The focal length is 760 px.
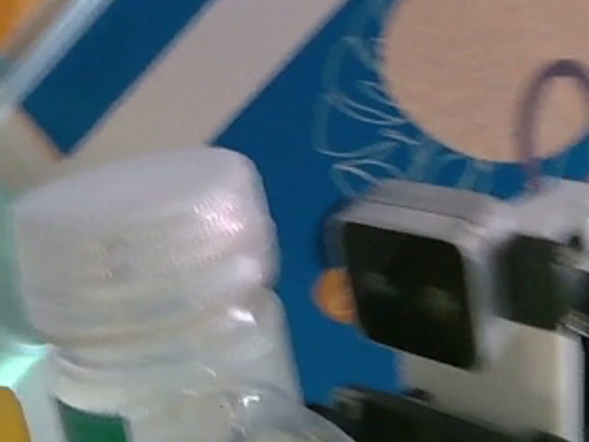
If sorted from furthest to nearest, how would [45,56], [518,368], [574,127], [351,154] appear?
[45,56] > [351,154] > [574,127] > [518,368]

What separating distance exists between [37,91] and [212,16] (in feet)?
0.77

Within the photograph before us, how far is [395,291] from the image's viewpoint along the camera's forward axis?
20.0 centimetres

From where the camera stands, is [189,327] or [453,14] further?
[453,14]

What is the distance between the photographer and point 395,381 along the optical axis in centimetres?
81.1

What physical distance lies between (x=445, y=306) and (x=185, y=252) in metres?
0.10

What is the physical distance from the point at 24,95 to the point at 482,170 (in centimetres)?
54.5

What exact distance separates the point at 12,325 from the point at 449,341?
540mm

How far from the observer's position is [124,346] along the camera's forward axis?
11.7cm

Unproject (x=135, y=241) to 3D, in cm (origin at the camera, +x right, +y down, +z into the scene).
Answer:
(-2.3, 0.3, 11.2)

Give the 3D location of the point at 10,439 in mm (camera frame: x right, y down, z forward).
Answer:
(-34, 26, 94)

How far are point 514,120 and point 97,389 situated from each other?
2.337 ft

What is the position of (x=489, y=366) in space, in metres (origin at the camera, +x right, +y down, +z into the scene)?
(0.051, 0.038, 0.200)

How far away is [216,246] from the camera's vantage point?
0.12m

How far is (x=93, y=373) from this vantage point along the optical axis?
121 millimetres

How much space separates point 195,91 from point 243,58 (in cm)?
6.7

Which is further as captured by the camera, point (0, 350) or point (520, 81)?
point (520, 81)

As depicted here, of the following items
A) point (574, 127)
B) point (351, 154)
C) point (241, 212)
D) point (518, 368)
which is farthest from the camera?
point (351, 154)

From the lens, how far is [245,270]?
0.12 meters

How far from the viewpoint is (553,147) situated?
76.4cm

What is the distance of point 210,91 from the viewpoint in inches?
33.62

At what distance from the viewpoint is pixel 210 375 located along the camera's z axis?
120mm
